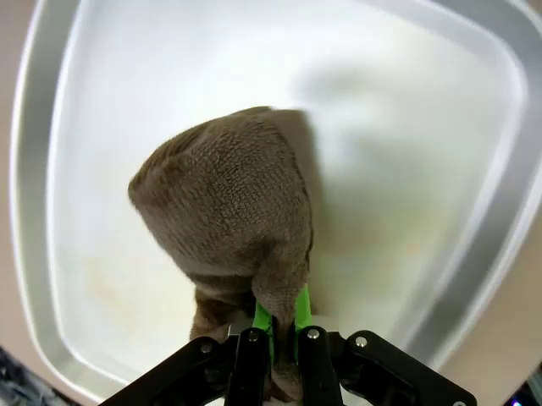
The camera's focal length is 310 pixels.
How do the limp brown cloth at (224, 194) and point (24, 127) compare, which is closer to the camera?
The limp brown cloth at (224, 194).

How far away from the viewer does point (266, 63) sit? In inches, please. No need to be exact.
5 inches.

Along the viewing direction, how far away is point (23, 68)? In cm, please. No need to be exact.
13 centimetres.

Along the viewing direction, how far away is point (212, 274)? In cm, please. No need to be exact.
12 centimetres.

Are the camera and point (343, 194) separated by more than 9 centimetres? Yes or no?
Yes.

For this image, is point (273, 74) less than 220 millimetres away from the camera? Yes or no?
Yes.

